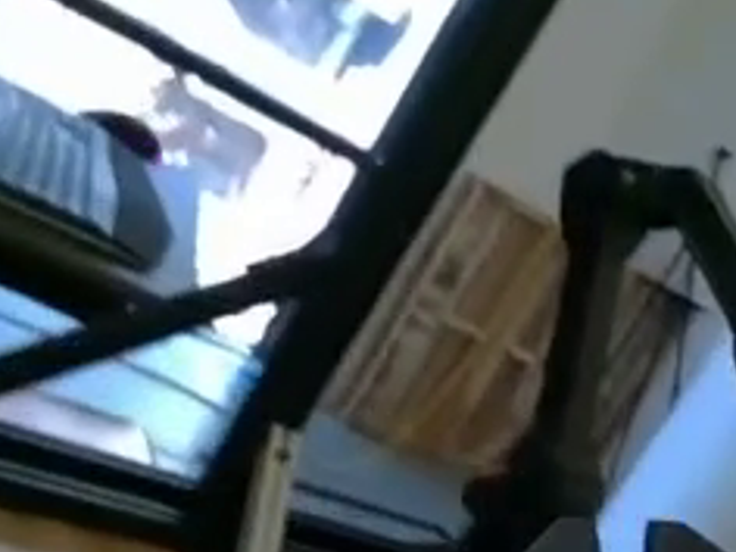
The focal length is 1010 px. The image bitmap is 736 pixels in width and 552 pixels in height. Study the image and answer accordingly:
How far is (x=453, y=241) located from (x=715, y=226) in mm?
2705

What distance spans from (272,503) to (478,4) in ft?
1.109

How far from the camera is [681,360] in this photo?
11.805 ft

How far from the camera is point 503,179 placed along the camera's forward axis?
3.178m

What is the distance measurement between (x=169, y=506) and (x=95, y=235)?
1.211 ft

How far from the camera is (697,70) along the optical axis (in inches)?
114.66

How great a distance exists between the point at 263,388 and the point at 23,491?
0.520ft

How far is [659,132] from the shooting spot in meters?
2.982

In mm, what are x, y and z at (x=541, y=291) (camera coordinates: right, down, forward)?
(620, 55, 3554)

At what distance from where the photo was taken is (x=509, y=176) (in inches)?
124.61

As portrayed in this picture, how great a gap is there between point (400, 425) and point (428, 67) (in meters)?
3.056

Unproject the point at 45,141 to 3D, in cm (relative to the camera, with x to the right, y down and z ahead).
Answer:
(-33.7, -13.9, 116.1)

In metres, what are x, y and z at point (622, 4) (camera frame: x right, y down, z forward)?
(0.729, -0.769, 2.886)

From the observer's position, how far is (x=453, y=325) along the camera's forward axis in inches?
139.15

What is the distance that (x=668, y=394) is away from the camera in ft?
11.872

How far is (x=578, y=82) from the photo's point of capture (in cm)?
295.5

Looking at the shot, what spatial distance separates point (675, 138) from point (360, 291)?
253.1 centimetres

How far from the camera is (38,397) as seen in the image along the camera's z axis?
0.771 m
